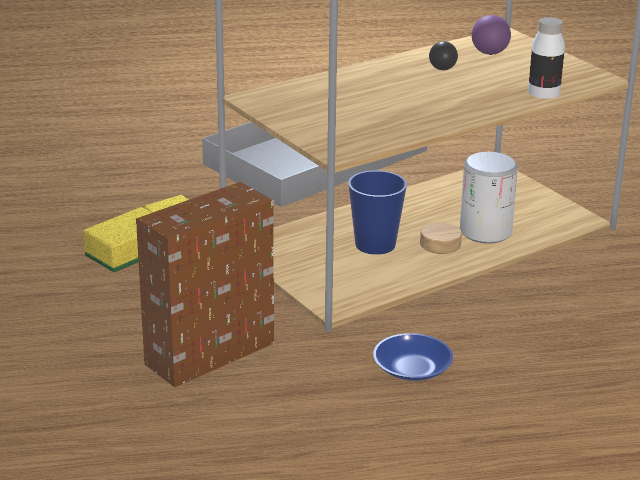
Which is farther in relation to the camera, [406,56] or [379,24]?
[379,24]

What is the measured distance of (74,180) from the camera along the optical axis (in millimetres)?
2127

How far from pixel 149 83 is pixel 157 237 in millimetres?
943

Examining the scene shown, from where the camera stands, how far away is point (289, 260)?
6.246 ft

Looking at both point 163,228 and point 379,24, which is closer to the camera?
point 163,228

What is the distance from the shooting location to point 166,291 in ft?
5.224

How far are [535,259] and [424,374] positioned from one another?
33.6 centimetres

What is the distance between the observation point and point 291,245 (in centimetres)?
194.1

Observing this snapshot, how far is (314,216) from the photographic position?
2.017 metres

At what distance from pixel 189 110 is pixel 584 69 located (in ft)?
2.373

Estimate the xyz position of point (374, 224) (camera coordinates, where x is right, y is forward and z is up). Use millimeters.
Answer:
(74, 1891, 21)

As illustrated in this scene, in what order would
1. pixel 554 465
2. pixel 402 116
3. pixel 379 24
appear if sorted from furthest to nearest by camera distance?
pixel 379 24 → pixel 402 116 → pixel 554 465

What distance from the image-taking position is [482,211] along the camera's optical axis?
1926 millimetres

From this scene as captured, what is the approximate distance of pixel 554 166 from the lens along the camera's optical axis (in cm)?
218.9

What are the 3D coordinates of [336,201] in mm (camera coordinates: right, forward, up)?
(24, 2076, 57)

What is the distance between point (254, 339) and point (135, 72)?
939mm

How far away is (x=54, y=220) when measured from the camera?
2013 millimetres
